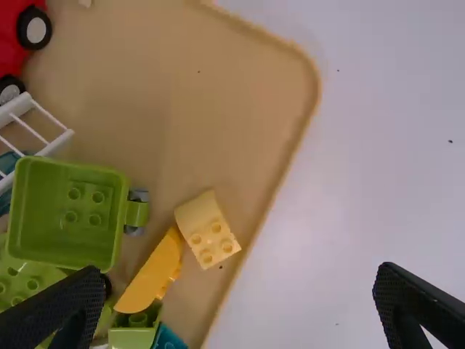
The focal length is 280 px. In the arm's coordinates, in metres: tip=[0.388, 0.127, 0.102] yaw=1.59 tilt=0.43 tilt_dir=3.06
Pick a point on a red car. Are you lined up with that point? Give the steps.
Red car: at (14, 37)
Where the gripper would land: (232, 216)
Gap right in the picture ≈ -0.141 m
Gap up in the picture ≈ 0.124 m
Picture right, in the arm's axes = (cos(yaw), sin(yaw)) = (cos(1.59), sin(1.59)) = (-0.019, 1.000)
Picture up, in the arm's axes = (-sin(yaw), cos(yaw)) = (-1.000, -0.019)
Move = gap right · picture right + gap up · picture up = -0.141 · (-0.019, 1.000) + 0.124 · (-1.000, -0.019) = (-0.121, -0.143) m
Target = tip + move = (0.388, 0.127) + (-0.121, -0.143) = (0.267, -0.016) m
Distance to move = √((-0.121)² + (-0.143)²) = 0.187 m
Lined up (within 0.02 m)? 0.187 ≥ 0.02, so no
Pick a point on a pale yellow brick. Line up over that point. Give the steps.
Pale yellow brick: at (207, 229)
Where the gripper would land: (232, 216)
Gap right in the picture ≈ -0.018 m
Gap up in the picture ≈ -0.006 m
Picture right, in the arm's axes = (cos(yaw), sin(yaw)) = (cos(1.59), sin(1.59)) = (-0.019, 1.000)
Picture up, in the arm's axes = (-sin(yaw), cos(yaw)) = (-1.000, -0.019)
Move = gap right · picture right + gap up · picture up = -0.018 · (-0.019, 1.000) + (-0.006) · (-1.000, -0.019) = (0.006, -0.018) m
Target = tip + move = (0.388, 0.127) + (0.006, -0.018) = (0.394, 0.109) m
Distance to move = √(0.006² + (-0.018)²) = 0.019 m
Lined up before moving (within 0.02 m)? 0.019 < 0.02, so yes
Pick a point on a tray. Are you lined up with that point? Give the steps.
Tray: at (175, 95)
Where the gripper would land: (232, 216)
Gap right in the picture ≈ -0.042 m
Gap up in the picture ≈ 0.093 m
Picture right, in the arm's axes = (cos(yaw), sin(yaw)) = (cos(1.59), sin(1.59)) = (-0.019, 1.000)
Picture up, in the arm's axes = (-sin(yaw), cos(yaw)) = (-1.000, -0.019)
Move = gap right · picture right + gap up · picture up = -0.042 · (-0.019, 1.000) + 0.093 · (-1.000, -0.019) = (-0.092, -0.044) m
Target = tip + move = (0.388, 0.127) + (-0.092, -0.044) = (0.296, 0.083) m
Distance to move = √((-0.092)² + (-0.044)²) = 0.102 m
Lined up (within 0.02 m)? 0.102 ≥ 0.02, so no
